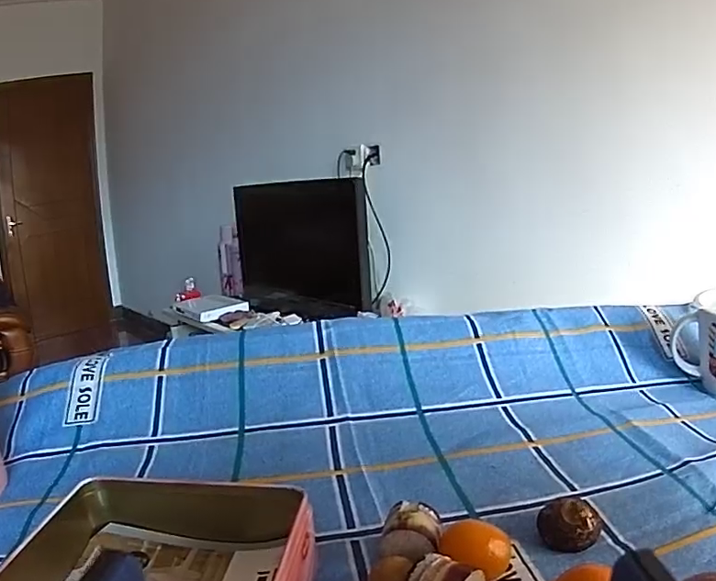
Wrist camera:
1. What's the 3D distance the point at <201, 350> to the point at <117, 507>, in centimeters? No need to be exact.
23 centimeters.
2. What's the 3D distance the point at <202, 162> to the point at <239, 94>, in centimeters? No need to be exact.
51 centimeters.
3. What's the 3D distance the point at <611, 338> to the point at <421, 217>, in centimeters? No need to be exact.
127 centimeters.
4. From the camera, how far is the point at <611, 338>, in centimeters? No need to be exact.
57 centimeters.
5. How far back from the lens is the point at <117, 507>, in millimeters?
316 millimeters.
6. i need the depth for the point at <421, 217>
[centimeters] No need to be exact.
180 centimeters.
